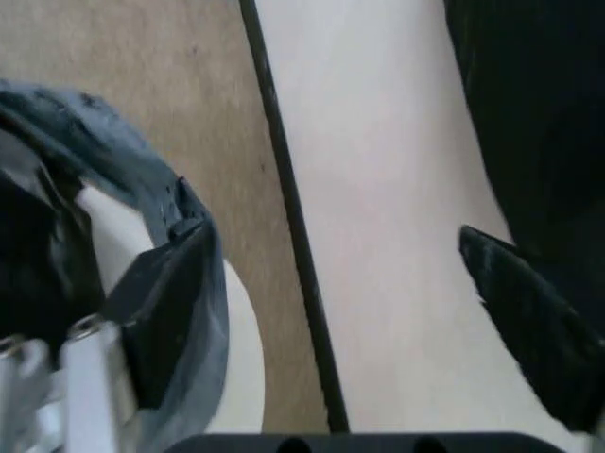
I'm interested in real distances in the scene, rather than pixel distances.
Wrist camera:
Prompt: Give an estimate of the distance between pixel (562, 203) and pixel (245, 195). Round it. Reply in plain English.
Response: Around 49 cm, point to point.

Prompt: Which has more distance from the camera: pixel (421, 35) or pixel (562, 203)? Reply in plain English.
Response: Pixel (421, 35) is deeper.

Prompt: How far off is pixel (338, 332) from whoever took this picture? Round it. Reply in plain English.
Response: It's about 48 cm away.

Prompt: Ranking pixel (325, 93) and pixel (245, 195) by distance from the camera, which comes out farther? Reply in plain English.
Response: Pixel (245, 195), I'd say.

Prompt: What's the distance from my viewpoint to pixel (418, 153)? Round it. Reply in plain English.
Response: About 31 cm.

